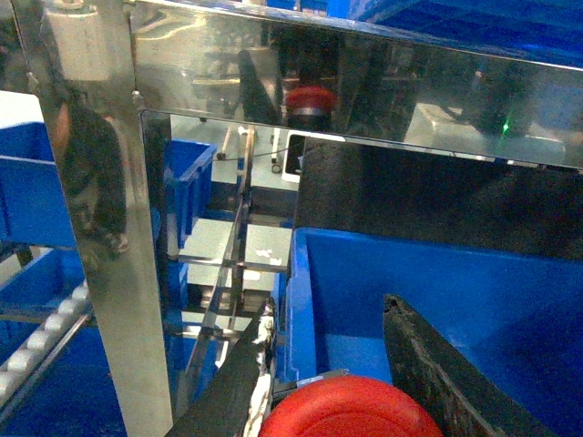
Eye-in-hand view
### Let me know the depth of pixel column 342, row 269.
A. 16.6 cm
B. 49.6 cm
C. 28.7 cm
B

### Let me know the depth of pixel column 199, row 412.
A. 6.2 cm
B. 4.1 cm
A

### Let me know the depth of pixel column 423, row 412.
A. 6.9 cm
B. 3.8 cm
A

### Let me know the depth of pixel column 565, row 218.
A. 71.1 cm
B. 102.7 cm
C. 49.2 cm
C

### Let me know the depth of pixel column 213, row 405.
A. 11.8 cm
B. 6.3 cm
B

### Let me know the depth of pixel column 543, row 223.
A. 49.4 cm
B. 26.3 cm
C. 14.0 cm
A

